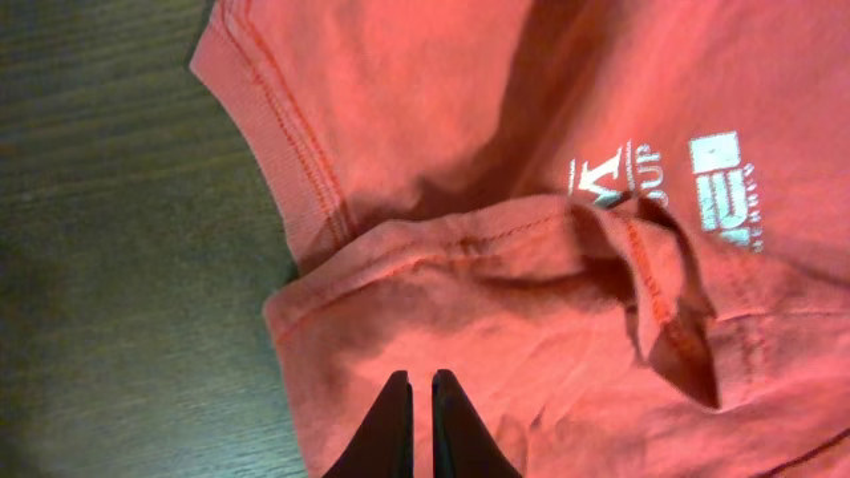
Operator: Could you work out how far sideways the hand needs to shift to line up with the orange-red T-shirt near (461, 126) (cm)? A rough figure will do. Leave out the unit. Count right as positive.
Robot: +1
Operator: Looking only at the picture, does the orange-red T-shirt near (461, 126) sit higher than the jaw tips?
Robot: yes
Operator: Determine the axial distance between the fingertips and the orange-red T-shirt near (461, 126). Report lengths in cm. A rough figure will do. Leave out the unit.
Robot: 7
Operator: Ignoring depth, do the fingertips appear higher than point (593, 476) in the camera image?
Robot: yes
